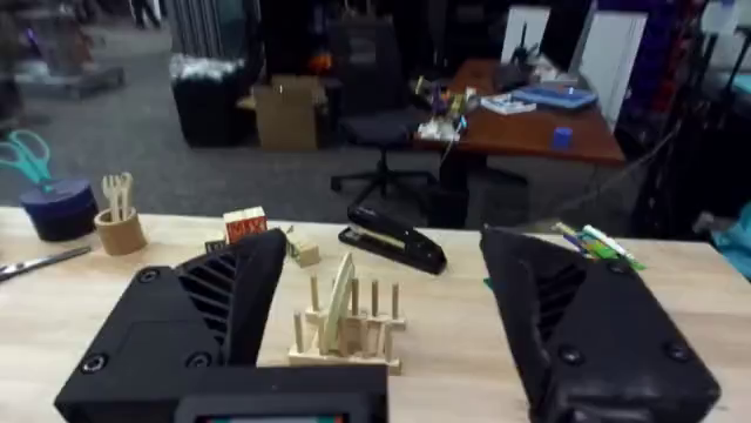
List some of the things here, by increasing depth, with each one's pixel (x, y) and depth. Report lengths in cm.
- wooden disc: [338, 302], 44.5 cm
- wooden toy block: [343, 331], 47.0 cm
- wooden toy block: [302, 250], 63.6 cm
- wooden toy block: [238, 223], 65.9 cm
- wooden toy block: [216, 244], 66.3 cm
- wooden cup: [126, 236], 66.8 cm
- black stapler: [376, 233], 67.5 cm
- wooden fork: [110, 183], 68.8 cm
- dark blue container: [65, 212], 69.3 cm
- brown wooden desk: [488, 133], 151.8 cm
- black office chair: [376, 112], 257.1 cm
- cardboard box: [286, 108], 319.8 cm

